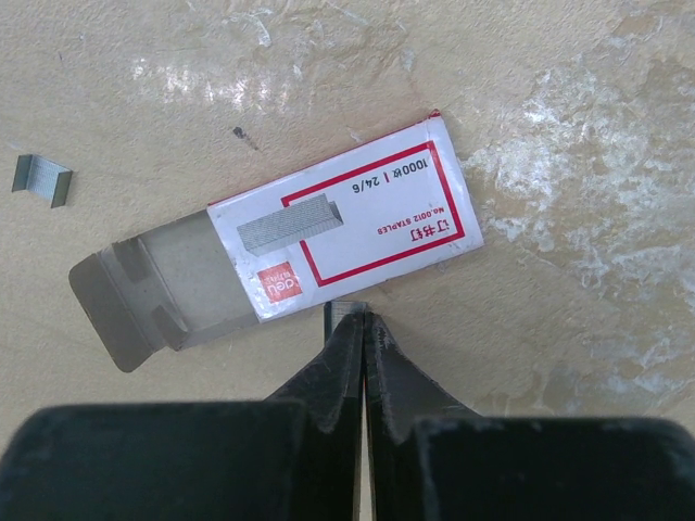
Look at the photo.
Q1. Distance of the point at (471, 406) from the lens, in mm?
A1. 156

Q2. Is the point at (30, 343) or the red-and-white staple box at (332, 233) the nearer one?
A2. red-and-white staple box at (332, 233)

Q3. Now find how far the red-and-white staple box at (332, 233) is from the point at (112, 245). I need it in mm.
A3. 64

